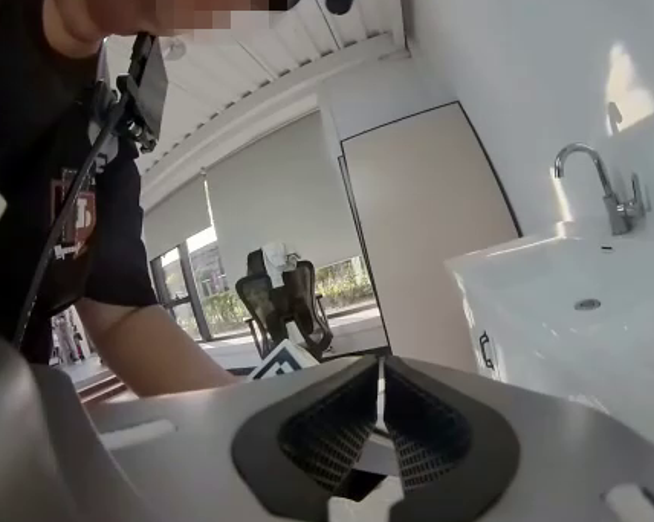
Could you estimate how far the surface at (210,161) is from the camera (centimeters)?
277.3

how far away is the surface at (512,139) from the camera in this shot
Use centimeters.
76.5

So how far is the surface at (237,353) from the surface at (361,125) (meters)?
2.949

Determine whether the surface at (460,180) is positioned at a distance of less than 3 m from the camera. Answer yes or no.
yes

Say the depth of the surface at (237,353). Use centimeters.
285.3

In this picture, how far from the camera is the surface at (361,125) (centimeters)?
187.0

